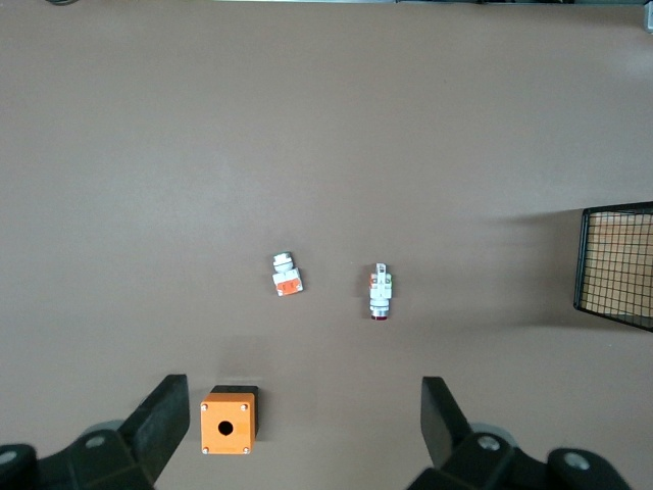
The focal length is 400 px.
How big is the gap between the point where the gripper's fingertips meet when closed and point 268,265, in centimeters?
46.3

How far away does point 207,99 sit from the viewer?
608 millimetres

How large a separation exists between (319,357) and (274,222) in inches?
8.83

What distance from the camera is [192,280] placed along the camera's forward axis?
2.030 feet

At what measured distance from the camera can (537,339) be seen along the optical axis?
61.9 cm

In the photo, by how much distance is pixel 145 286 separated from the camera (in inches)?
24.39

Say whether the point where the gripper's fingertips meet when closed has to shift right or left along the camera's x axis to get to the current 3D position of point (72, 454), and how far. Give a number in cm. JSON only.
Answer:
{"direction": "left", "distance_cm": 5.5}

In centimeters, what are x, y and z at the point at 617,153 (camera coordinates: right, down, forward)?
(44.6, -14.8, 60.6)

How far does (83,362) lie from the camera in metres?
0.625

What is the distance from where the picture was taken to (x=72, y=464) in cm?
9.6

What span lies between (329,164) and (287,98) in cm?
12.0

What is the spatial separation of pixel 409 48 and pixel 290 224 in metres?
0.326

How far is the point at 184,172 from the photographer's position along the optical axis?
2.008ft

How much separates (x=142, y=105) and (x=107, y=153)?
0.092 meters

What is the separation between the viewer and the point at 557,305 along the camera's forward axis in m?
0.616

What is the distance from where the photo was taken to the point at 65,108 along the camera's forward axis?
609mm

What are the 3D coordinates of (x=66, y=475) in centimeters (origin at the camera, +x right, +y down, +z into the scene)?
(-6.6, 5.6, 9.8)

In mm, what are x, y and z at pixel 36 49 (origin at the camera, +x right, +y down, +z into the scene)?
(-453, -308, 606)

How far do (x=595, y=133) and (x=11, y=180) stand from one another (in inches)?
35.86

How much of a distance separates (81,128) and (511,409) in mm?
809

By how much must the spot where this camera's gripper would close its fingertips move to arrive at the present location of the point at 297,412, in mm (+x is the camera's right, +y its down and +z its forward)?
(-41, 198, 462)

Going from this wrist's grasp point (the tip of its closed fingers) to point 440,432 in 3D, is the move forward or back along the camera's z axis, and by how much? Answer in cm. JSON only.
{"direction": "back", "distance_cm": 4.0}
